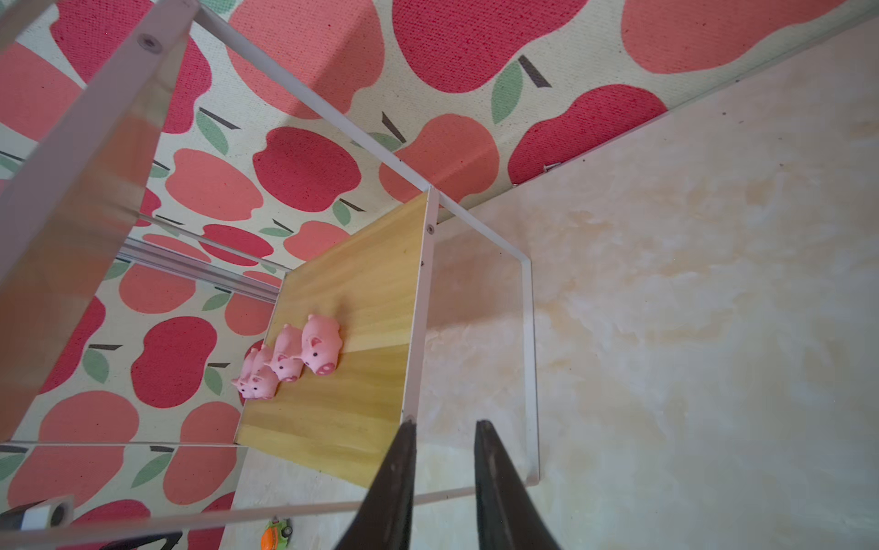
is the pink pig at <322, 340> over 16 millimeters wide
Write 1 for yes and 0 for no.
1
